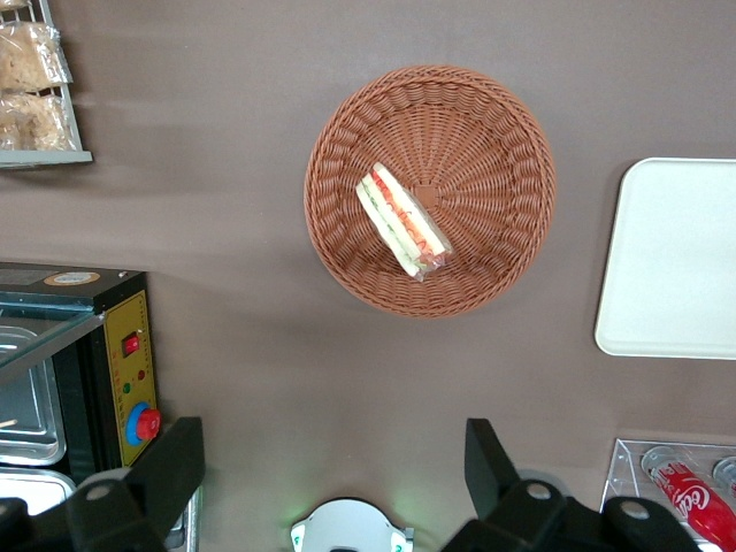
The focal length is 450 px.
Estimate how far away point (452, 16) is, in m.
0.516
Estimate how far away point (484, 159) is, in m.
0.545
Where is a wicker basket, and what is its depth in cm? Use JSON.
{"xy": [453, 135], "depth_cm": 53.7}
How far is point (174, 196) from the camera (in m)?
0.593
